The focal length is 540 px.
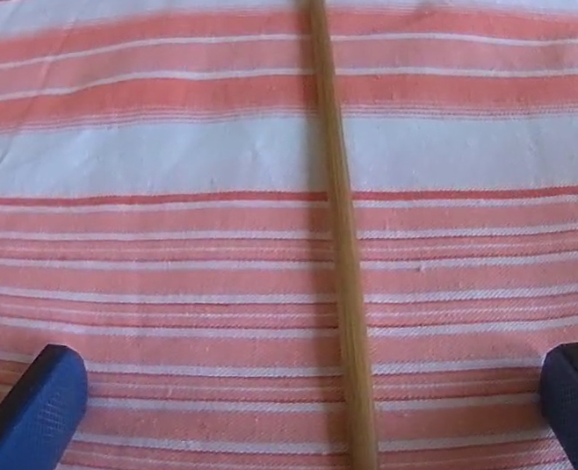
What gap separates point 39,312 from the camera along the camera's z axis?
121 millimetres

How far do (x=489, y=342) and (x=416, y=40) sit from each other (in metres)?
0.102

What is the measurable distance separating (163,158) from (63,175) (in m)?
0.030

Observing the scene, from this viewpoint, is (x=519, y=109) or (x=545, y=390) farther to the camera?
(x=519, y=109)

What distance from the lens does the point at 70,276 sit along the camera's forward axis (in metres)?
0.126

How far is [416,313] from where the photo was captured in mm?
117

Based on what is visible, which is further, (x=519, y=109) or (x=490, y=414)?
(x=519, y=109)

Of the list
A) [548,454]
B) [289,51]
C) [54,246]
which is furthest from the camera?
[289,51]

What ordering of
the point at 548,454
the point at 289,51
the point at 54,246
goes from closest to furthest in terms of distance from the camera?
1. the point at 548,454
2. the point at 54,246
3. the point at 289,51

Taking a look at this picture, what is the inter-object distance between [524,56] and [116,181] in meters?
0.133

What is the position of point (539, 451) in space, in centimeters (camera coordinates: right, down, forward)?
(5.1, 4.6, 9.7)

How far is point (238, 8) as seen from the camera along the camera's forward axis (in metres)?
0.179

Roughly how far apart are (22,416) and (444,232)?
10.0cm

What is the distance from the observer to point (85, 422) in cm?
10.7

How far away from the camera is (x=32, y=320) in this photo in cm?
12.0

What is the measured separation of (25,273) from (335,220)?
0.080 metres

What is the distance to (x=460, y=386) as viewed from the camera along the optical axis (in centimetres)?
10.7

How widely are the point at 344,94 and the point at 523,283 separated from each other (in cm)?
7.4

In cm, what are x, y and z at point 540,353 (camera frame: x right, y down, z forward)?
(5.5, 2.7, 10.9)

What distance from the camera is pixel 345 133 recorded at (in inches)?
5.74

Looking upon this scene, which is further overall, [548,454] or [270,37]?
[270,37]

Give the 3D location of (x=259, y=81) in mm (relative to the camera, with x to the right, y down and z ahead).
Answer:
(-9, -46, 158)

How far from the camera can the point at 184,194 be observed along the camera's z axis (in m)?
0.138
